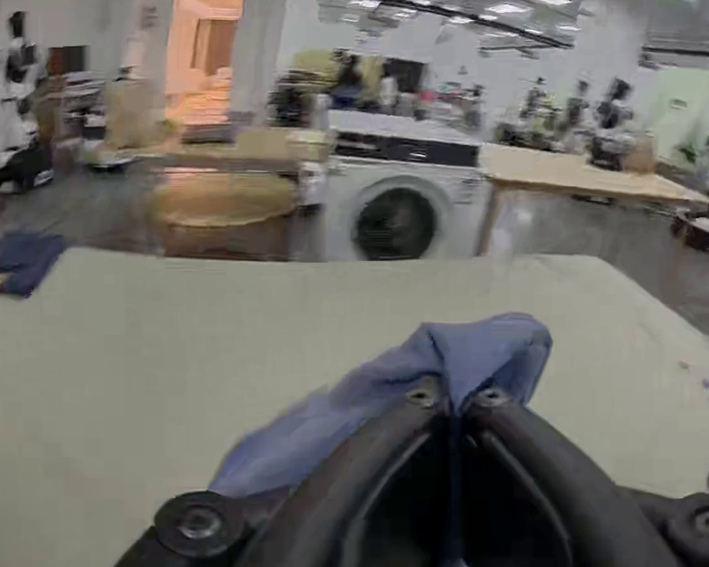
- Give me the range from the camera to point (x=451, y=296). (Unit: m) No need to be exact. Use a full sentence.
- The estimated depth of point (x=451, y=296) from the camera is 0.85 metres.
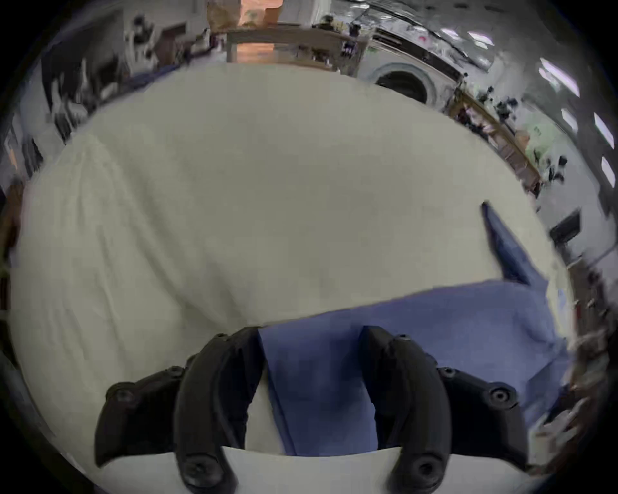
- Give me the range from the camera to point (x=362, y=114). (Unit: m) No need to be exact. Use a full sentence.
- The estimated depth of point (x=362, y=114) from the camera is 0.23 metres.
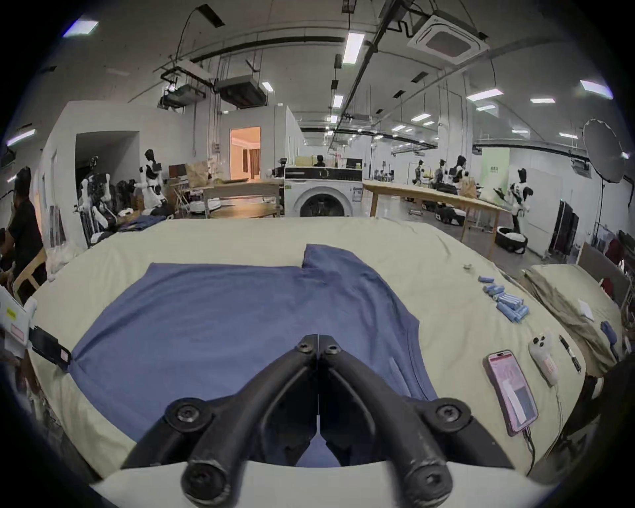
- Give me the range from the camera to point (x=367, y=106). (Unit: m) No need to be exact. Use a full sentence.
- The estimated depth of point (x=367, y=106) from the camera is 6.45 metres.
